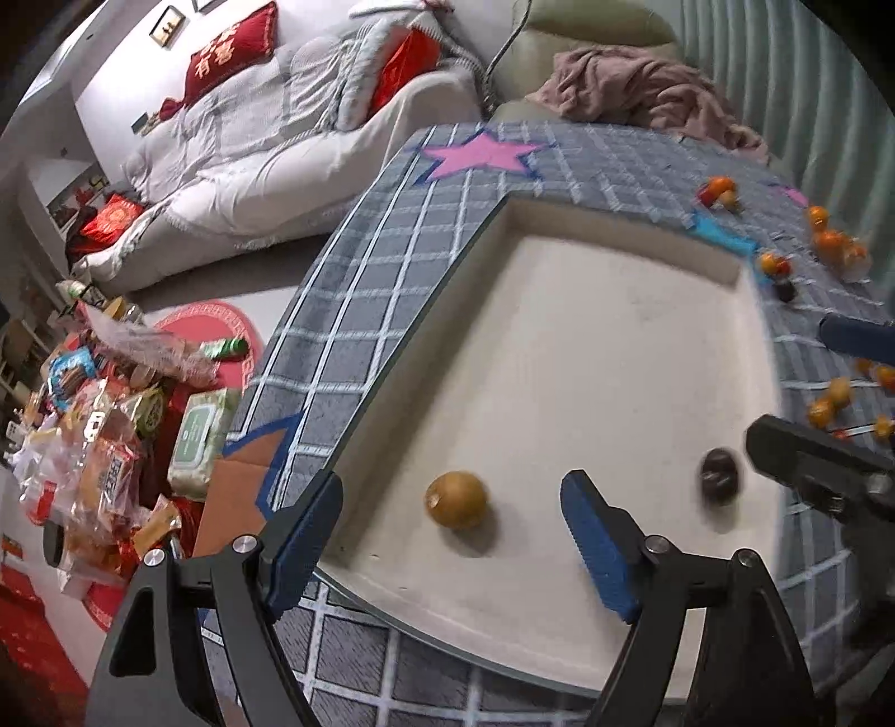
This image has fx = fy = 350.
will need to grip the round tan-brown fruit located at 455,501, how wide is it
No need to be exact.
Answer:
27 mm
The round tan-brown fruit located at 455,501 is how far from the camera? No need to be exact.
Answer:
135 mm
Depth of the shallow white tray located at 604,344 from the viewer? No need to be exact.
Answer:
193 mm
